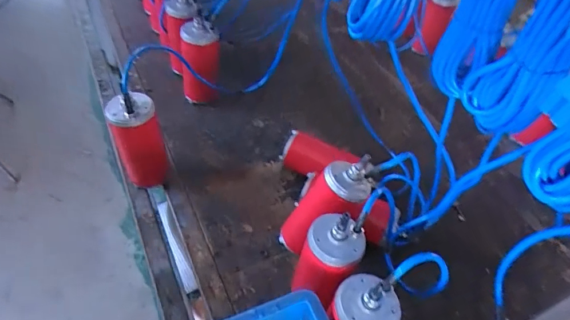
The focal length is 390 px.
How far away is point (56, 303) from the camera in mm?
1400

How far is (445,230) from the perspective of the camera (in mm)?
748

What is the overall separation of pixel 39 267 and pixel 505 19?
1.636 m

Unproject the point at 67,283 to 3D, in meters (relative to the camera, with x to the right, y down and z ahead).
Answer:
(-0.797, 0.453, 1.428)

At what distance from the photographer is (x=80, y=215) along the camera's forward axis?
152.2cm

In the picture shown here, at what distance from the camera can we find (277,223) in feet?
2.320

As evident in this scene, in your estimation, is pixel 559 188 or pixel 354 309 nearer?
pixel 559 188

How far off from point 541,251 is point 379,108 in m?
0.459

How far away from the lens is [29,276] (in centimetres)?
142.5

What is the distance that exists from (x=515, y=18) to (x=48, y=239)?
162.8 cm

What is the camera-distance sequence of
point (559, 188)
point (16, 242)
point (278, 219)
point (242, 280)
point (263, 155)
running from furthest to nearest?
point (16, 242), point (263, 155), point (278, 219), point (242, 280), point (559, 188)

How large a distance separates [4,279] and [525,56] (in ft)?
5.560

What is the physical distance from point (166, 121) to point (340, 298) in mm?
556

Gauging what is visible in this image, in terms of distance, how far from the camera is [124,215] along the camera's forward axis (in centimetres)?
149.4

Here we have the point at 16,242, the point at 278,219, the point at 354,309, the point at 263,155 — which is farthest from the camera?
the point at 16,242

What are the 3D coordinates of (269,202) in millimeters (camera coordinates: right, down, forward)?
(-30, 80, 743)

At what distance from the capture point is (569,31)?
0.320m

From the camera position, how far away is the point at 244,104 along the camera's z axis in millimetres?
842

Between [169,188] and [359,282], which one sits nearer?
[359,282]

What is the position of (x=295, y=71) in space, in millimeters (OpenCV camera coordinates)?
(21, -182, 804)

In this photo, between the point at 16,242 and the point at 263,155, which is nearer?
the point at 263,155

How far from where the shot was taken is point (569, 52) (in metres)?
0.329

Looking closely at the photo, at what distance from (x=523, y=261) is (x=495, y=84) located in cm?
43.2
